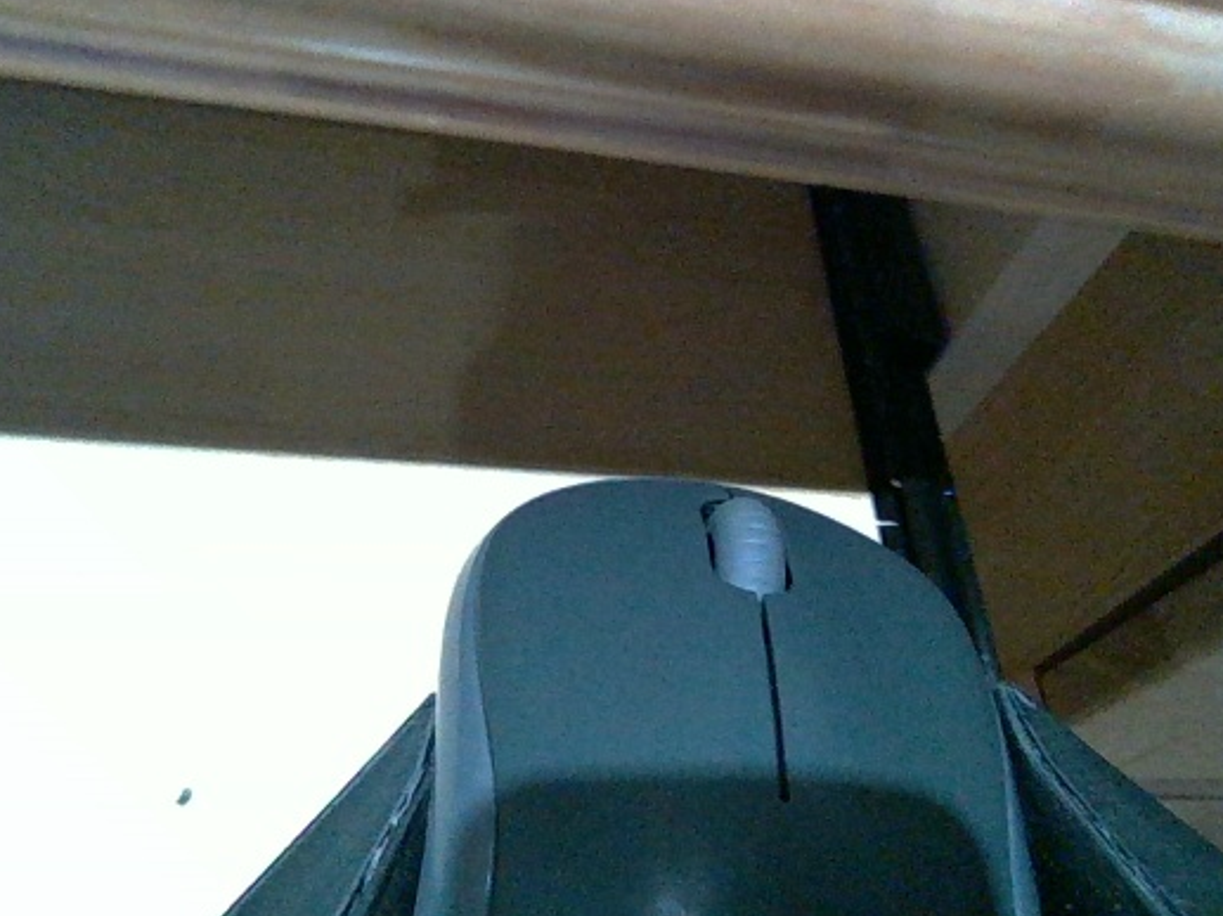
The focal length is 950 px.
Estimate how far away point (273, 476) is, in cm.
14.3
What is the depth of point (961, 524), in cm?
14.6
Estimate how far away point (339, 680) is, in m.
0.126
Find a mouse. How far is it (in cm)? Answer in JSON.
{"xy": [725, 848], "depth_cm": 7.2}
